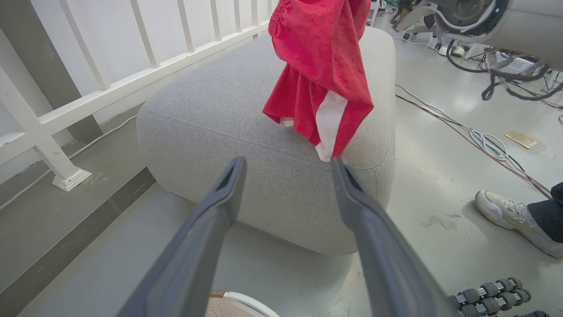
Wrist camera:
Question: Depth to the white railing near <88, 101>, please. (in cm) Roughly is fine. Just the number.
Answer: 56

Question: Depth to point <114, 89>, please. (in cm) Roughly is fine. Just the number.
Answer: 61

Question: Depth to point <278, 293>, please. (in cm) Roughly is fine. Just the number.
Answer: 48

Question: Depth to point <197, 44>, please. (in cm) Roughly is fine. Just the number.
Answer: 109

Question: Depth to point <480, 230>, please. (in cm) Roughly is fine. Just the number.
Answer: 62

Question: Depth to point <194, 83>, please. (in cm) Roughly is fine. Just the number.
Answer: 47

